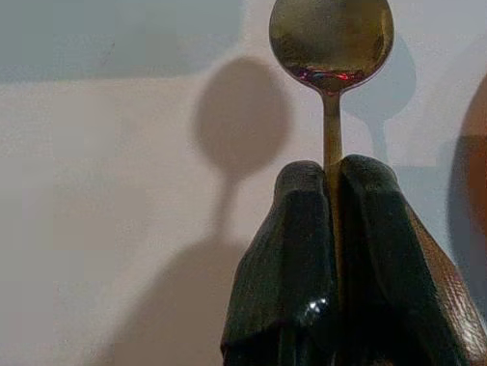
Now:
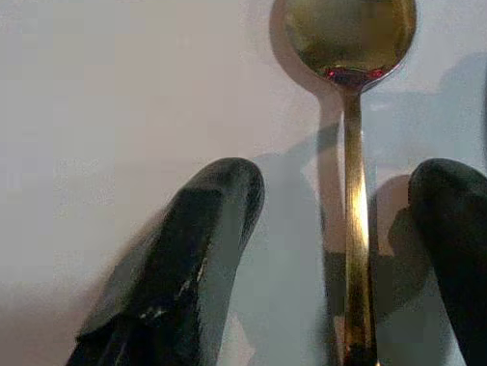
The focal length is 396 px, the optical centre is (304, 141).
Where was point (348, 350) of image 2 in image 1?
out of view
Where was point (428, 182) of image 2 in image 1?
on the gripper
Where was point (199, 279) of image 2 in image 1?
on the gripper
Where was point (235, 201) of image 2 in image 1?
on the gripper
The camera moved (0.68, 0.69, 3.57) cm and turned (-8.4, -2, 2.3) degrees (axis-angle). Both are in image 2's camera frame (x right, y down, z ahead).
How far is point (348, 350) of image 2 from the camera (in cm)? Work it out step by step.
Same point in image 1: out of view, so can't triangulate
Depth by eye ≈ 8.9 cm
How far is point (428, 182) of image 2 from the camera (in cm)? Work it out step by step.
Same point in image 1: it moves with the camera, so can't triangulate
Depth by eye ≈ 9.4 cm
